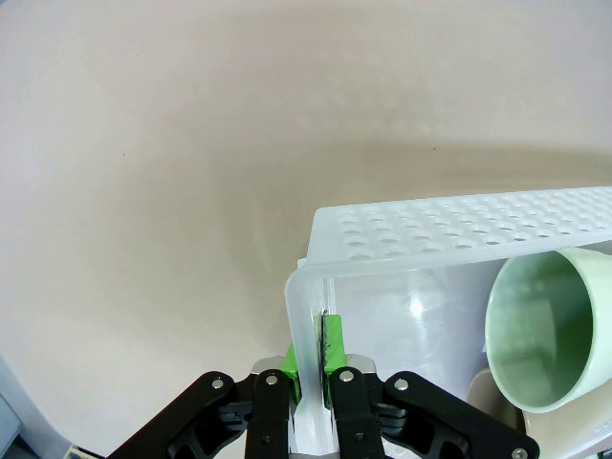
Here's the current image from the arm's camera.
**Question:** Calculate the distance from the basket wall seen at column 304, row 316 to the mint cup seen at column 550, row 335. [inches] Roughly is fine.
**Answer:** Approx. 7 in.

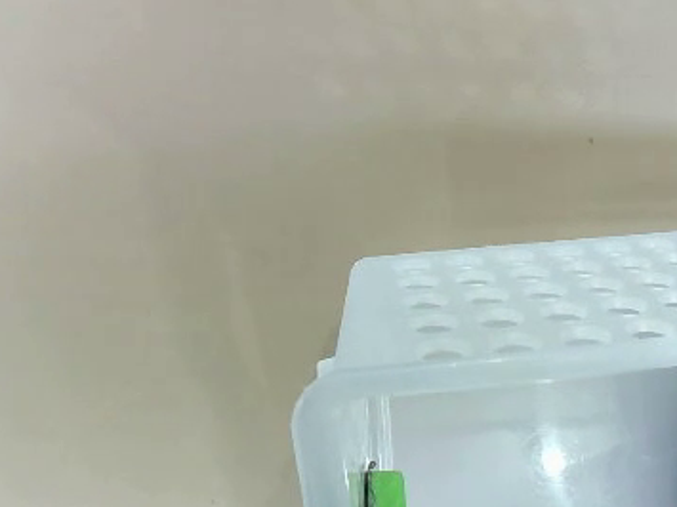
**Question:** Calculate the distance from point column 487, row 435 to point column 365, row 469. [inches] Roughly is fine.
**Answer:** Approx. 3 in.

